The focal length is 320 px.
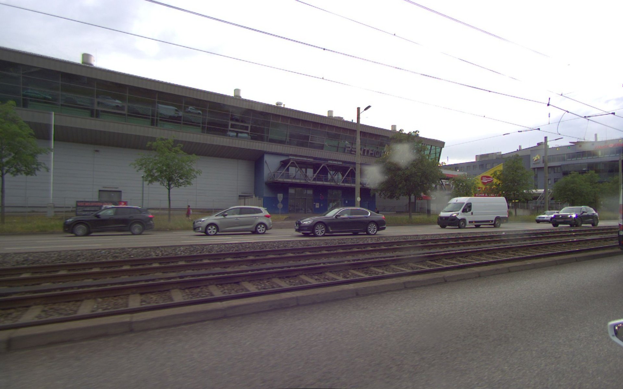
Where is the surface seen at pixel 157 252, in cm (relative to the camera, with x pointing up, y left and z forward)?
(-159, 461, 942)

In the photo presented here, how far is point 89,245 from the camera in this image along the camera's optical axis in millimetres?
10920

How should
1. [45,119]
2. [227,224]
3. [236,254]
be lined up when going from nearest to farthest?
[236,254] → [227,224] → [45,119]

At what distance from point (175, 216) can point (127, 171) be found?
13.2m

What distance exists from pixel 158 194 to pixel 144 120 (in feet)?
31.0

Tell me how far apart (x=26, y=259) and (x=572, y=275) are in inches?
493

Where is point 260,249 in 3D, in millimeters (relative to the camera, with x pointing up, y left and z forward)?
(-1604, 1685, 10091)

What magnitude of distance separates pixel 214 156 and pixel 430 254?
4210 centimetres

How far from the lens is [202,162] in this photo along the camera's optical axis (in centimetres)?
4566

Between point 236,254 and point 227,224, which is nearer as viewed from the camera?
point 236,254

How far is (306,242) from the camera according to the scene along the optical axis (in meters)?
11.7

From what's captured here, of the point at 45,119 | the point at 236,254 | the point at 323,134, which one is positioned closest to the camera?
the point at 236,254

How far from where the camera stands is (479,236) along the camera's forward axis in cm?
1501

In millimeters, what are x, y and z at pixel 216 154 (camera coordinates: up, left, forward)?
(5995, 14250, 46690)

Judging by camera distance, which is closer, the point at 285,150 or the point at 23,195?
the point at 23,195

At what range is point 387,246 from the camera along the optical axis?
1066cm

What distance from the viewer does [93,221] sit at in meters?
17.9

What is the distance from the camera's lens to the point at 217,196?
153 feet

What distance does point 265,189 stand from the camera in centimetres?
4735

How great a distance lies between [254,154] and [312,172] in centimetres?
981

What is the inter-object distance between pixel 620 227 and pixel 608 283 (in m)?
2.39

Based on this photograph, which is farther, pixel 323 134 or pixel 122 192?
pixel 323 134

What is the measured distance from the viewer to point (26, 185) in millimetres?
35043
